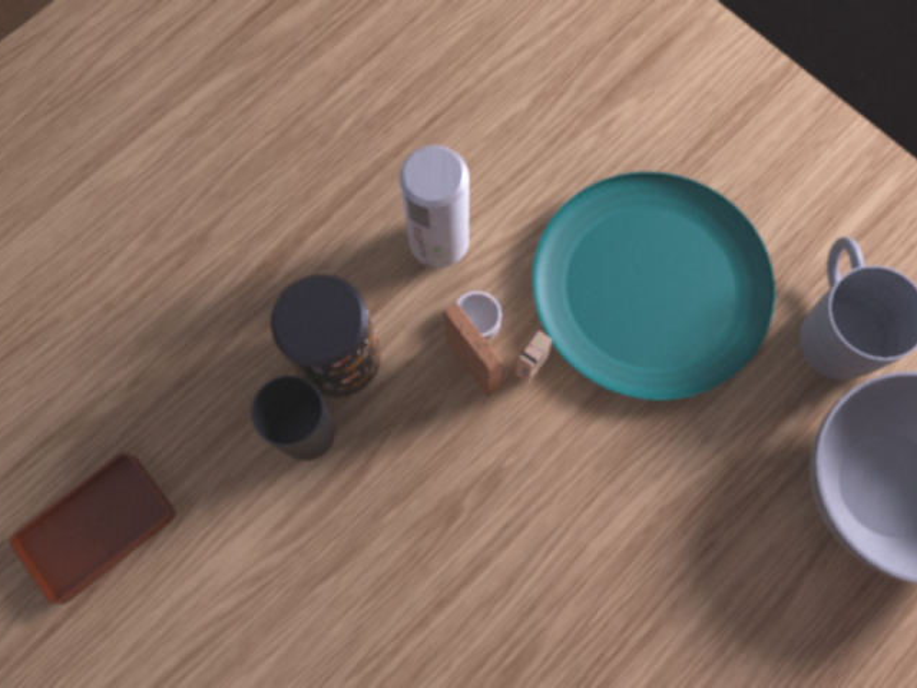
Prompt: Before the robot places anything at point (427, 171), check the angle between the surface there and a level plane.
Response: 0°

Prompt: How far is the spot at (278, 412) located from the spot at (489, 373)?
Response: 184mm

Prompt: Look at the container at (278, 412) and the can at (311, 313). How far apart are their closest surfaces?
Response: 6mm

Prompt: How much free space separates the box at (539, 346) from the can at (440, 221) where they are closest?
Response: 104mm

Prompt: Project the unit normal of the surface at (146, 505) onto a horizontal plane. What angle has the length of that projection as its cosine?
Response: 90°

